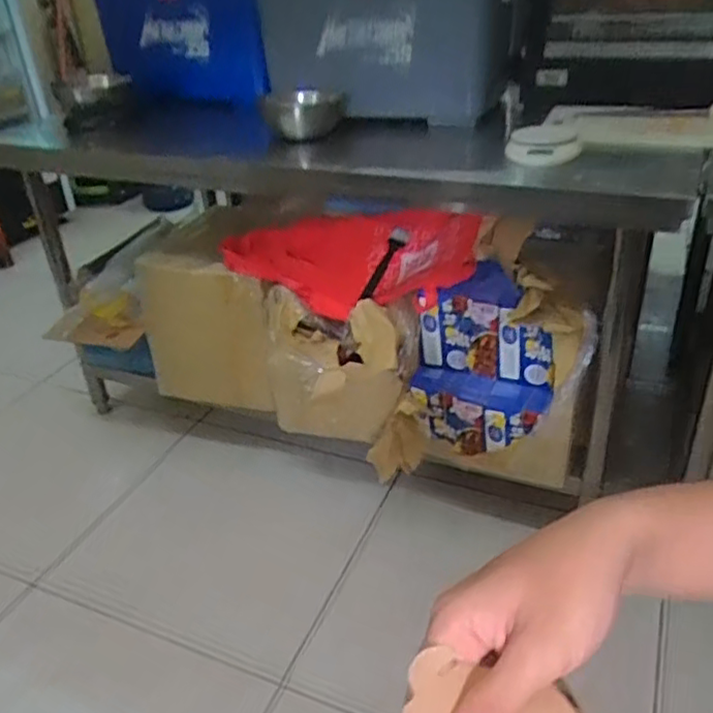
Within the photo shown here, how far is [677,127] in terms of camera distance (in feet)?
3.60

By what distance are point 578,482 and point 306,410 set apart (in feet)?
1.90

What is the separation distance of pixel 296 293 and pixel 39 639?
2.708ft

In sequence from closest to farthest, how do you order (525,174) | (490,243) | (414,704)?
(414,704)
(525,174)
(490,243)

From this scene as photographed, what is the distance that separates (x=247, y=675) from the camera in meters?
1.22

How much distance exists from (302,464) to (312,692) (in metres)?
0.59

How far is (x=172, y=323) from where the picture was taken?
5.128 feet

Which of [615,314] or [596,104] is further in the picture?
[596,104]

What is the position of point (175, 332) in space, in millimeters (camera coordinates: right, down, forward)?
(-428, -57, 1573)

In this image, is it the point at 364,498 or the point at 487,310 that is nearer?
the point at 487,310

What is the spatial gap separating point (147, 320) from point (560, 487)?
1000mm

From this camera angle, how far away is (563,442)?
1.26 meters

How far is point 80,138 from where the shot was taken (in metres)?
1.61

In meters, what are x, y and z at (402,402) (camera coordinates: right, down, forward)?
(0.094, 0.094, 1.370)

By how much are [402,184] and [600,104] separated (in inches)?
17.07

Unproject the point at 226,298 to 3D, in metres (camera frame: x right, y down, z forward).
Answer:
(-0.285, -0.128, 1.466)

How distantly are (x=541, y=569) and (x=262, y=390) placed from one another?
4.299ft

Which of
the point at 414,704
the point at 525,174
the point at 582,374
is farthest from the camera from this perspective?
the point at 582,374

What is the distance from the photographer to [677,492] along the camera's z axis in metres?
0.36

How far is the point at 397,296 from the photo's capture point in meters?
1.42

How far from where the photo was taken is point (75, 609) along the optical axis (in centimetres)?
134.0

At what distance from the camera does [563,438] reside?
4.127 feet

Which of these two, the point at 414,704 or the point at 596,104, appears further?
the point at 596,104
